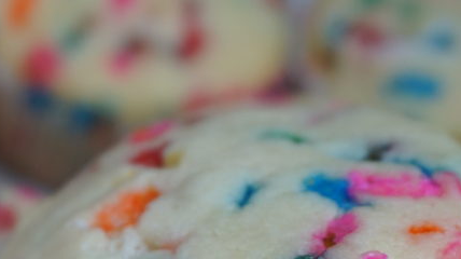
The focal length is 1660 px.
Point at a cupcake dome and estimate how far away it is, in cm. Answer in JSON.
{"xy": [247, 229], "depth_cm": 21.0}
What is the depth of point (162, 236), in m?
0.21
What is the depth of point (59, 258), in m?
0.22
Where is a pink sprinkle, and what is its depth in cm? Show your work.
Location: (392, 185)
Edge pixels: (350, 181), (441, 188)
Size in the image = √((441 - 350)² + (188 - 181)²) = 91 px
Actual size ≈ 1.2 cm
Depth = focal length × actual size / size in the image = 1660 × 1.2 / 91 = 21.9 cm
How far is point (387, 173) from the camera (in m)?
0.21
